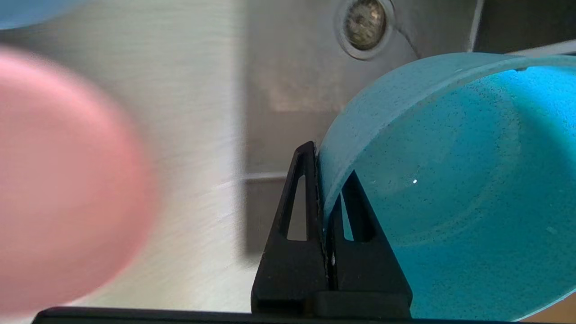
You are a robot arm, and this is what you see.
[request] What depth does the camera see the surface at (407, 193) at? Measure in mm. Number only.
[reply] 177
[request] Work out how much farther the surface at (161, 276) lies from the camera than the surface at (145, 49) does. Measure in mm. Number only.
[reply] 59
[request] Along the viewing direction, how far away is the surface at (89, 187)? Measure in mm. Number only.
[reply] 229
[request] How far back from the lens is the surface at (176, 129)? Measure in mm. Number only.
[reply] 258
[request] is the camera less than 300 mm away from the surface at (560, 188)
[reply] yes
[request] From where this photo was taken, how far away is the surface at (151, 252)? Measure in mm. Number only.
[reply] 281
